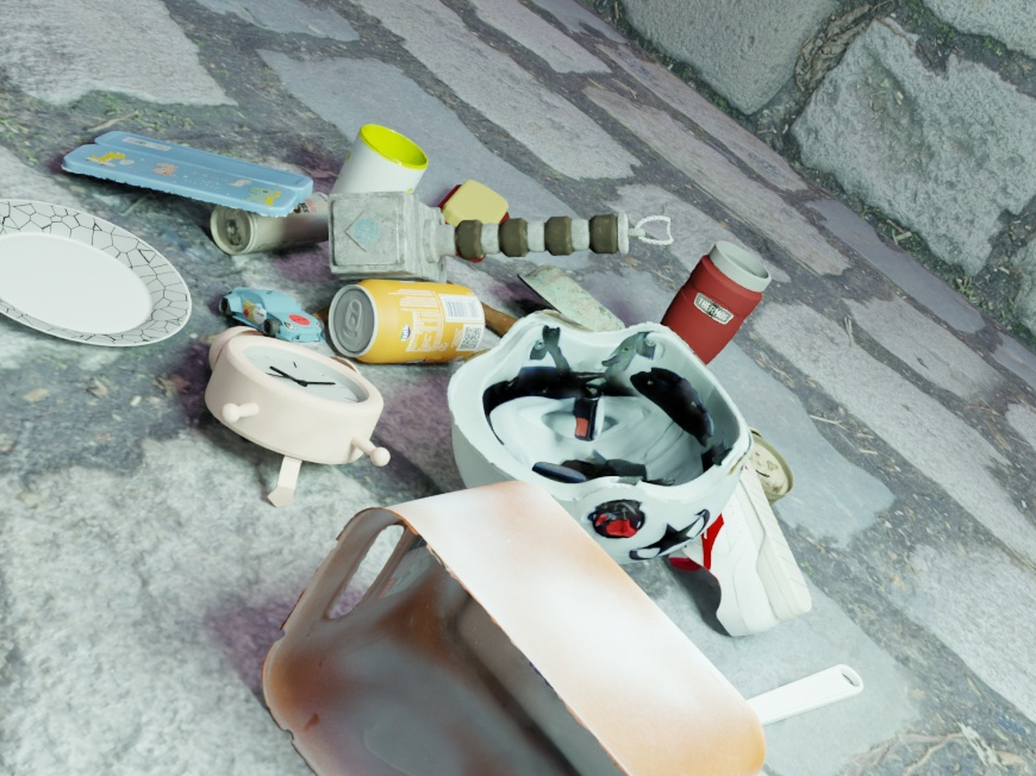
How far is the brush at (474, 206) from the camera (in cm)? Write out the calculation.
Opposite edges: (439, 208), (508, 204)
Real size across the view ≈ 8.7 cm
Size in the image = √((508 − 439)² + (208 − 204)²) = 69 px
Focal length ≈ 1090 px
Distance = focal length × real size / size in the image = 1090 × 8.7 / 69 = 137.4 cm
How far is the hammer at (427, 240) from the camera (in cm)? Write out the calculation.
Opposite edges: (329, 227), (672, 242)
Real size across the view ≈ 33.8 cm
Size in the image = √((672 − 329)² + (242 − 227)²) = 343 px
Distance = focal length × real size / size in the image = 1090 × 33.8 / 343 = 107.4 cm
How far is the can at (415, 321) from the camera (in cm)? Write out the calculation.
Opposite edges: (326, 323), (485, 323)
Real size across the view ≈ 15.5 cm
Size in the image = 485 − 326 = 159 px
Distance = focal length × real size / size in the image = 1090 × 15.5 / 159 = 106.3 cm
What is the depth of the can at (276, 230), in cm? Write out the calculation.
Opposite edges: (210, 232), (328, 217)
Real size across the view ≈ 12.0 cm
Size in the image = √((328 − 210)² + (232 − 217)²) = 119 px
Distance = focal length × real size / size in the image = 1090 × 12.0 / 119 = 109.9 cm
